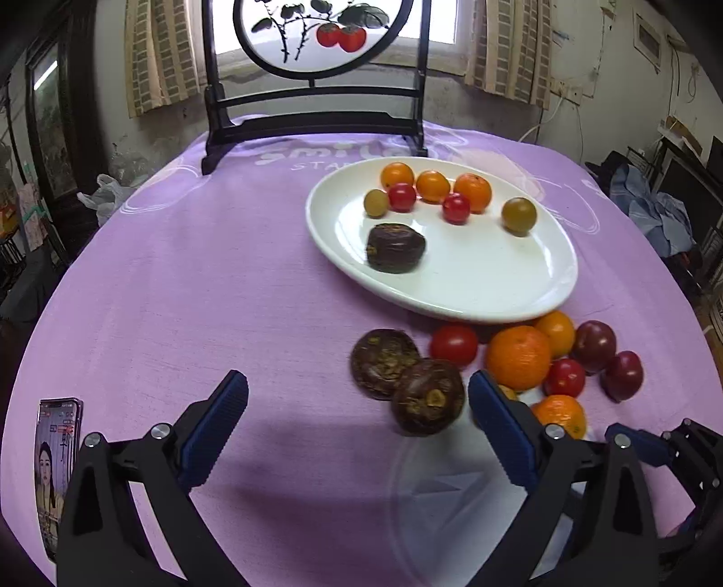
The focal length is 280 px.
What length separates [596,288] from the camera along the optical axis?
0.713 feet

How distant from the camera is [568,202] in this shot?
32.3 cm

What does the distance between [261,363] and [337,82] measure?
1.04 metres

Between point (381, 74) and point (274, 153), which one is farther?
point (381, 74)

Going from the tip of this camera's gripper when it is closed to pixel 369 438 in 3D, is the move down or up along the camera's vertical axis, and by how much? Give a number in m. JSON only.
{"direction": "down", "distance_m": 0.043}

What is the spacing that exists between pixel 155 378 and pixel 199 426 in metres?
0.12

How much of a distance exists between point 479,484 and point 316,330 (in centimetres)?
14.2

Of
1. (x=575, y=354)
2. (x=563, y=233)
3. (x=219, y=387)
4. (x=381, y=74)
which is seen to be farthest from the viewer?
(x=381, y=74)

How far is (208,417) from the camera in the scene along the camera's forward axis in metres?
0.08

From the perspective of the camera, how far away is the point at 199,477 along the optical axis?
6.1cm

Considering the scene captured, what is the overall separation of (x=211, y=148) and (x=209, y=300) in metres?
0.33

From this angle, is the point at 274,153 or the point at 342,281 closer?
the point at 342,281

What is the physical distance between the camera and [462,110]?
2.787 feet

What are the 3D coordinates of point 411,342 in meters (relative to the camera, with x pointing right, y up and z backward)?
(0.032, -0.026, -0.161)

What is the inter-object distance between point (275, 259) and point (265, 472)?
16.6 cm

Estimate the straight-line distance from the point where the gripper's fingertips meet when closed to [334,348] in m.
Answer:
0.05

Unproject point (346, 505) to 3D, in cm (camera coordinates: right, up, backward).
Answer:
(-0.5, -10.7, -11.4)

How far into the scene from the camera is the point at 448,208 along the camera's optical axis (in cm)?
25.2

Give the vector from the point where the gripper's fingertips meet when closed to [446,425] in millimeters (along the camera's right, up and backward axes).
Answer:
(46, -30, 5)

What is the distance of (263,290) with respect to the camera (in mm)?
206

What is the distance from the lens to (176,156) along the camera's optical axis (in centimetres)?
92.6

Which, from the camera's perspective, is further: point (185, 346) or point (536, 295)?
point (536, 295)

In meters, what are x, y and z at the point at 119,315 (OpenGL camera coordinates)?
(-0.212, -0.016, -0.180)

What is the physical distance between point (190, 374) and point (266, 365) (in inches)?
2.17

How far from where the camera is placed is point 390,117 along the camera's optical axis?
1.261 ft

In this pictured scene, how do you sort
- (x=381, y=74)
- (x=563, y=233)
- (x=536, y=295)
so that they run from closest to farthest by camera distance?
(x=536, y=295), (x=563, y=233), (x=381, y=74)

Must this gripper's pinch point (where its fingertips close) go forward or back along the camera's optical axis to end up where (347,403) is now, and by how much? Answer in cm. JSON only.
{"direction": "forward", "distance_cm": 2.2}
